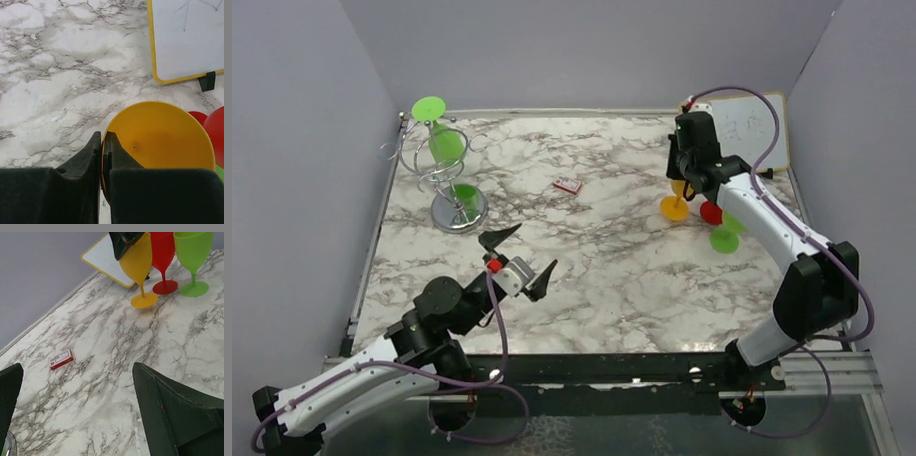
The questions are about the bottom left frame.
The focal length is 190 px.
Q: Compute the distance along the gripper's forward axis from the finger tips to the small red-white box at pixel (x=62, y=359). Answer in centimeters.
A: 22.0 cm
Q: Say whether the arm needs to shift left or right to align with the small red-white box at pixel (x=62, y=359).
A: left
